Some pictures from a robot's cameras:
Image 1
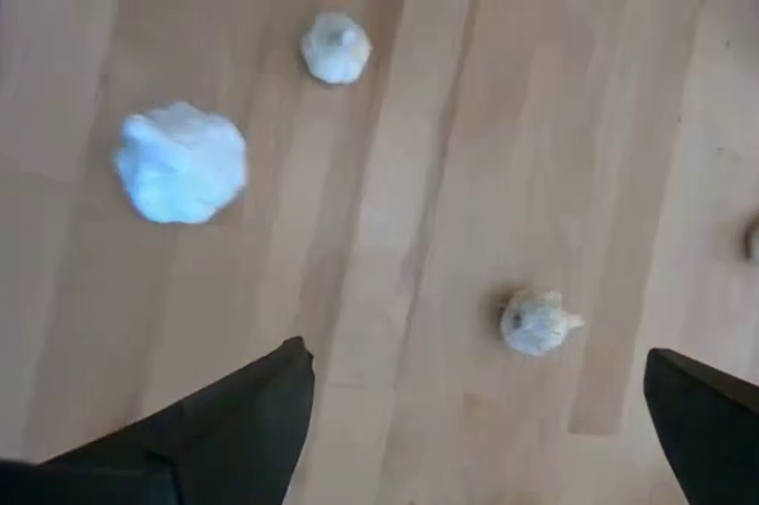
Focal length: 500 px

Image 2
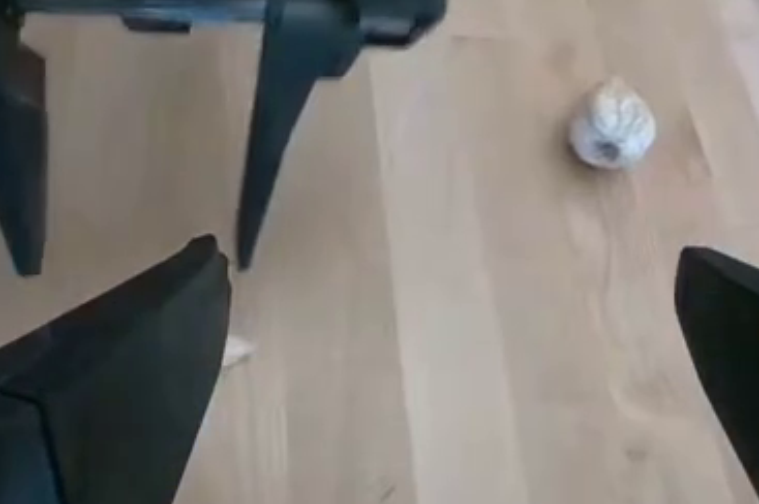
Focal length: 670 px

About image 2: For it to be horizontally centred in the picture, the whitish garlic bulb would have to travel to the left.
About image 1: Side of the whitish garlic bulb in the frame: right.
